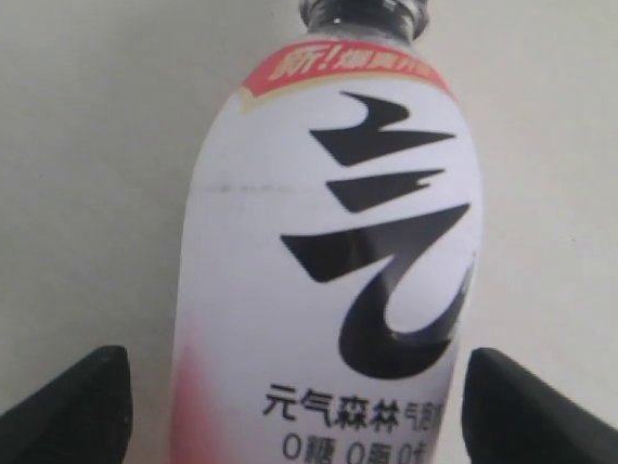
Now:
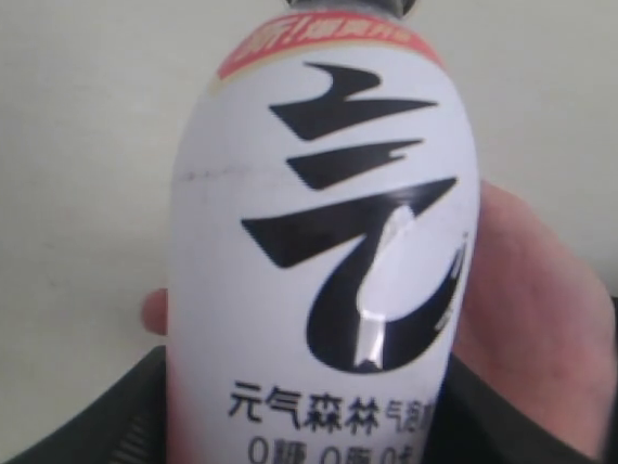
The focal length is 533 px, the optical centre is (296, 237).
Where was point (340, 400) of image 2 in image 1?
moved
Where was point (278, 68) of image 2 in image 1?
moved
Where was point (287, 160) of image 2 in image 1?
moved
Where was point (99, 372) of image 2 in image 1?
out of view
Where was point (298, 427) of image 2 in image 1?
moved
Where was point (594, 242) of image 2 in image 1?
out of view
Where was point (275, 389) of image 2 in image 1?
moved
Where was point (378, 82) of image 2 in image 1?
moved
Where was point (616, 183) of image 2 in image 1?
out of view
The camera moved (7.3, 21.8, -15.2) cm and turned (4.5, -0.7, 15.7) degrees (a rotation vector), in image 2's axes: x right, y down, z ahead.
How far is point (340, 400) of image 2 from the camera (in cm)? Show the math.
Same point in image 1: it moved, so can't triangulate
Estimated depth ≈ 7.5 cm
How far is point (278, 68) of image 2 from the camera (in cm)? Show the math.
Same point in image 1: it moved, so can't triangulate
Estimated depth ≈ 8.1 cm
